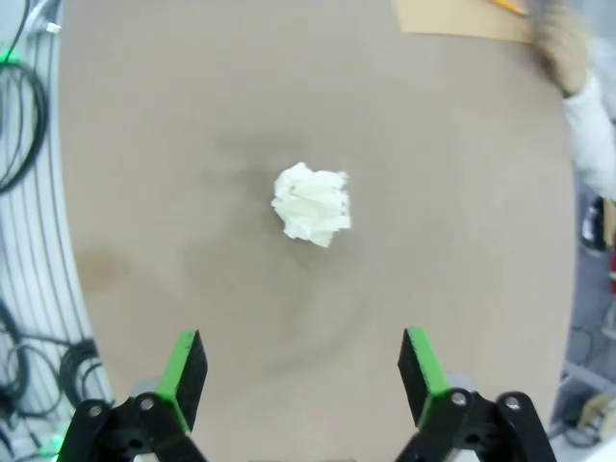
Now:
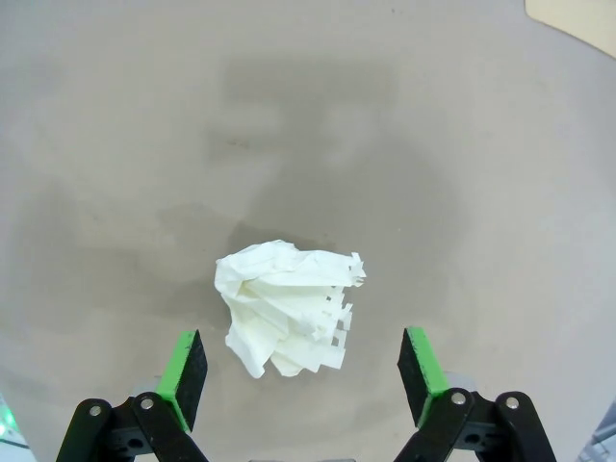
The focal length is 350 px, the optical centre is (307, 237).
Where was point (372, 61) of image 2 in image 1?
[327, 79]
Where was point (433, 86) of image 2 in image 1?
[360, 85]
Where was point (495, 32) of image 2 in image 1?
[388, 48]
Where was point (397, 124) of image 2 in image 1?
[346, 108]
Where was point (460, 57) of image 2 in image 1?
[371, 67]
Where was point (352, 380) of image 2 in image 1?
[360, 258]
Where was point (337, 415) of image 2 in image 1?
[357, 287]
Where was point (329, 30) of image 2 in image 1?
[303, 68]
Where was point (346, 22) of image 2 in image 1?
[311, 63]
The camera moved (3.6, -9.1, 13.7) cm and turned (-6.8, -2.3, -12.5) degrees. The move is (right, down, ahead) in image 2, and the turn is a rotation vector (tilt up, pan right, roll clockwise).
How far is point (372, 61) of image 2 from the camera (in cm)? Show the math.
Same point in image 1: (327, 79)
Lens distortion: too large to triangulate
Depth by eye ≈ 14.6 cm
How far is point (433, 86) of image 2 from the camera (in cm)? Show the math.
Same point in image 1: (360, 85)
Lens distortion: too large to triangulate
Depth by eye ≈ 15.1 cm
